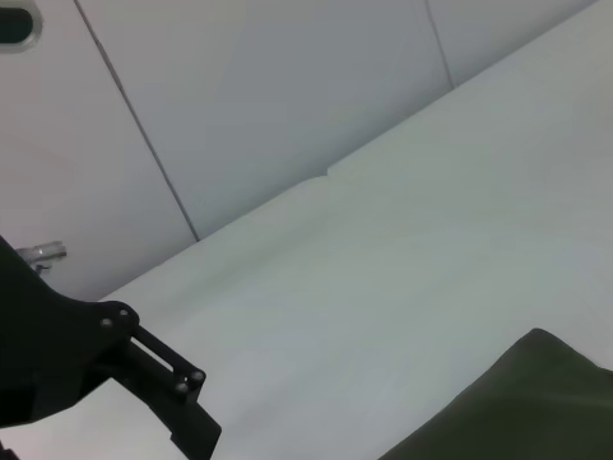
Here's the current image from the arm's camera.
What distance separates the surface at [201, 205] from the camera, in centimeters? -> 86.6 cm
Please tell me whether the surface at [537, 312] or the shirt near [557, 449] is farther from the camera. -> the surface at [537, 312]
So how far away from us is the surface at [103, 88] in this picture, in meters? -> 0.798 m
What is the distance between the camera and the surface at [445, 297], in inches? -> 21.6 in
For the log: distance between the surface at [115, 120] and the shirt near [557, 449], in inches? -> 22.7 in
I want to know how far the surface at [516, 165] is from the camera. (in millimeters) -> 702 mm
